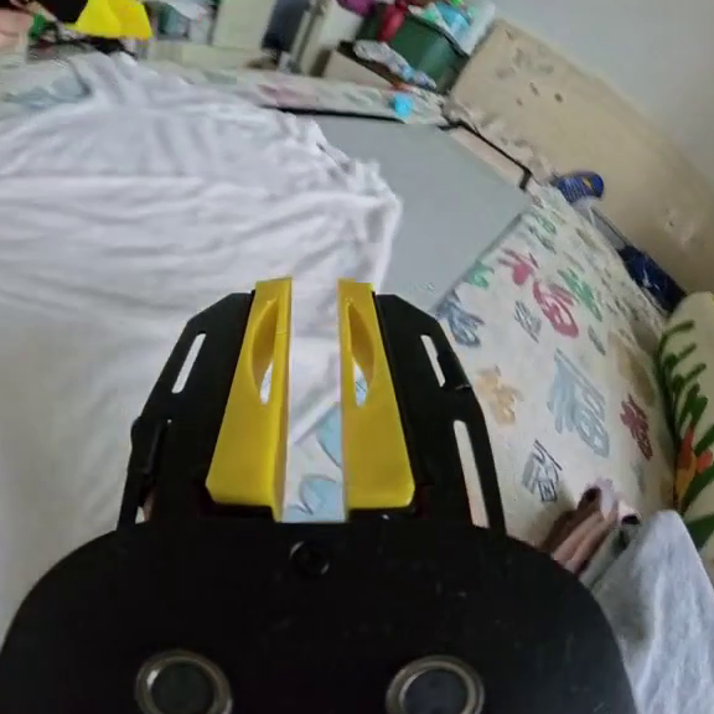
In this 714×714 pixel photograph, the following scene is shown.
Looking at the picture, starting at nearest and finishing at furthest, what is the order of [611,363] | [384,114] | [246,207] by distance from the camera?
1. [246,207]
2. [611,363]
3. [384,114]

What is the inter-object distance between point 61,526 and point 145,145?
611mm

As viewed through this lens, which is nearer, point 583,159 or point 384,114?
point 384,114

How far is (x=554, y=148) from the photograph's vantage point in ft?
7.026

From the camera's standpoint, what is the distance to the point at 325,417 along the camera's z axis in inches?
15.84

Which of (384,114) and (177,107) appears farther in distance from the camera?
(384,114)

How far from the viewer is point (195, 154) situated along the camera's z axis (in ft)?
1.722

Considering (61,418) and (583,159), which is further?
(583,159)

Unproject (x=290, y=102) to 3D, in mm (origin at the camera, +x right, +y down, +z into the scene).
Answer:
(-212, -857, 958)

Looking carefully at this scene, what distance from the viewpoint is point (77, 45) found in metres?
1.632

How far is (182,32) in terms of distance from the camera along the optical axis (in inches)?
82.59

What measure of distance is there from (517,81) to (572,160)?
0.776 metres

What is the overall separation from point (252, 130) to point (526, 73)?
2.687 metres

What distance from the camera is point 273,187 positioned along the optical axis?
56.8cm

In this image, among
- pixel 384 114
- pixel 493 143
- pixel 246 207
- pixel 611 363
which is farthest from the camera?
pixel 493 143

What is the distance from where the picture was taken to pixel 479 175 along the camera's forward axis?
1298 millimetres

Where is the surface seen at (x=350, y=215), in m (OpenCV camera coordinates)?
(-0.010, -0.263, 0.613)

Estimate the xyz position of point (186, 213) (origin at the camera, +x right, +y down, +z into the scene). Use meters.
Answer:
(-0.248, -0.202, 0.437)

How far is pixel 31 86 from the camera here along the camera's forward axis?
42.0 cm

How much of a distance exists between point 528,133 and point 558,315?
88.55 inches

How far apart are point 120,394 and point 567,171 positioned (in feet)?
9.810

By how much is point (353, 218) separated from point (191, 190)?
298 millimetres

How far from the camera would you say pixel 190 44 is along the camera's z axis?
217.6 cm
